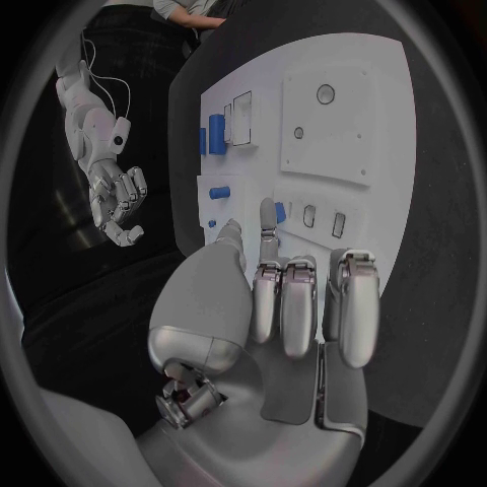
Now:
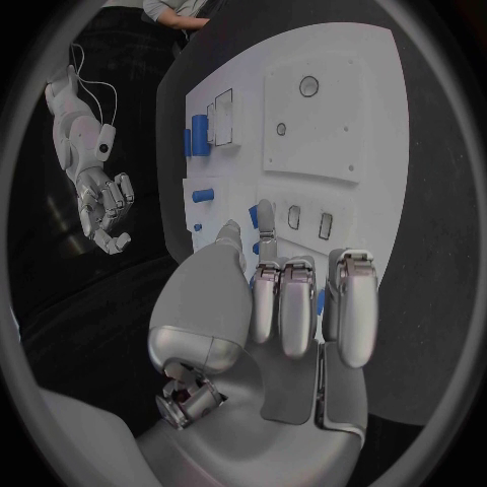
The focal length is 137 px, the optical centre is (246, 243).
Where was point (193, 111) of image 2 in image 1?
[209, 110]
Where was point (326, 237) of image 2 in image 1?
[339, 236]
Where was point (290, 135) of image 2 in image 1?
[307, 139]
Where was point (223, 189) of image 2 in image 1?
[239, 187]
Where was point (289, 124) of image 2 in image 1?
[306, 128]
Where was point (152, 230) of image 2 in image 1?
[161, 227]
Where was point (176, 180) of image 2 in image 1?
[188, 177]
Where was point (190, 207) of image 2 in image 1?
[204, 204]
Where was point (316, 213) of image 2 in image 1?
[330, 213]
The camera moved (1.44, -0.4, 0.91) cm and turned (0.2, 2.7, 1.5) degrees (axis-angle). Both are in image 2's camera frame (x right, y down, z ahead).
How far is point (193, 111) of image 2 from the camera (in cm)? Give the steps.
Match in image 1: (209, 110)
Lens distortion: too large to triangulate
Estimated depth ≈ 23.8 cm
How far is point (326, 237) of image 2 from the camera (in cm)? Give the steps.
Match in image 1: (339, 236)
Lens distortion: too large to triangulate
Estimated depth ≈ 13.7 cm
